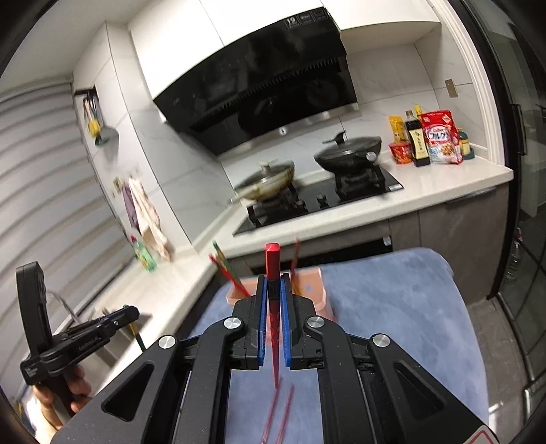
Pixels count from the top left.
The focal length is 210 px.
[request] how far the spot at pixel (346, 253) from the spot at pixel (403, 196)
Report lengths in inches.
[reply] About 12.0 in
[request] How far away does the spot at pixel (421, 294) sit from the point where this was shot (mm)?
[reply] About 363 mm
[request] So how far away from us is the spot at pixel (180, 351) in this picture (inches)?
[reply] About 2.4 in
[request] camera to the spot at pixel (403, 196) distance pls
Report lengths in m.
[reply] About 0.633 m
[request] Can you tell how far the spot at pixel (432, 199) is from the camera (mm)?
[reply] About 571 mm
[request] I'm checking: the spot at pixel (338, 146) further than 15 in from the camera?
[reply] Yes
